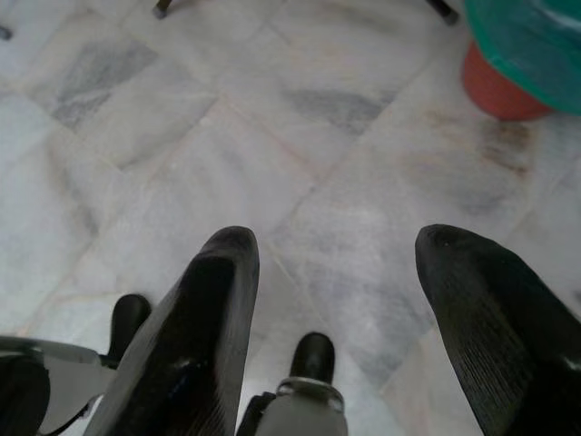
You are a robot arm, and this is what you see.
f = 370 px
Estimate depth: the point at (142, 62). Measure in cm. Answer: Approximately 81.8cm
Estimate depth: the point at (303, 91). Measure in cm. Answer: Approximately 75.2cm
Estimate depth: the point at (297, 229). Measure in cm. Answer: Approximately 68.6cm
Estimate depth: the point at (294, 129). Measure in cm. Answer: Approximately 73.2cm
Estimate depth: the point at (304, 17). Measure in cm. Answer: Approximately 81.2cm
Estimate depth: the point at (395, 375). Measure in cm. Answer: Approximately 61.4cm
